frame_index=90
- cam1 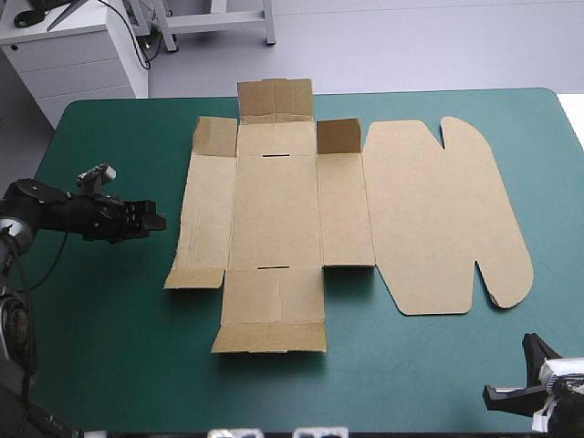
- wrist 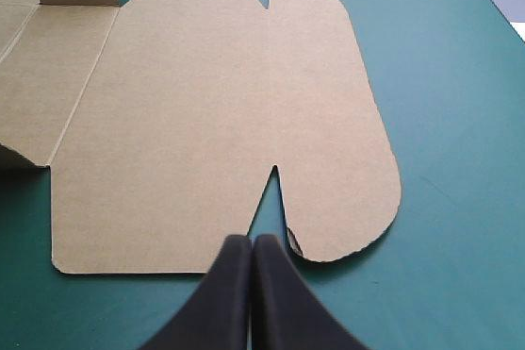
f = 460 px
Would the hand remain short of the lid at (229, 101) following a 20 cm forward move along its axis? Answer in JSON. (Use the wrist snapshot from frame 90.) {"value": true}
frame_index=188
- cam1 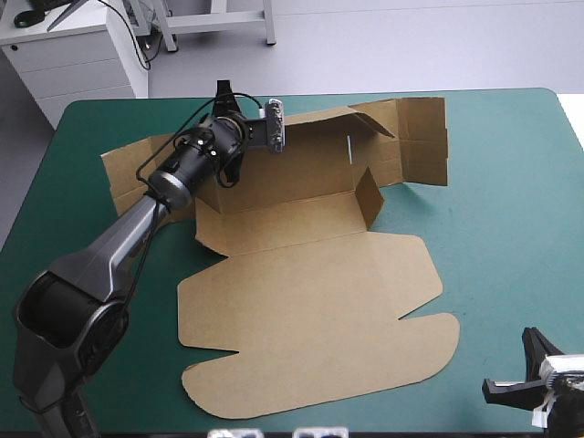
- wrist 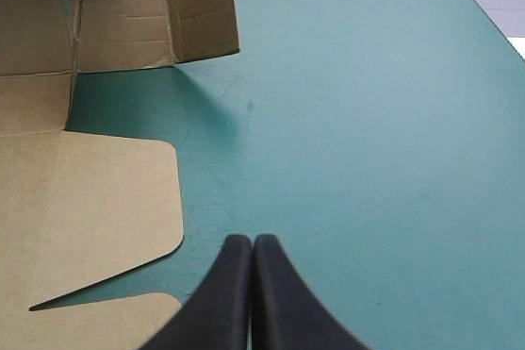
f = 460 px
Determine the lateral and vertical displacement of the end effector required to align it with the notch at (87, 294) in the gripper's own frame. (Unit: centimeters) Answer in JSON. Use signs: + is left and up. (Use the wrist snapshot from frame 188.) {"left_cm": 10.2, "up_cm": -12.0}
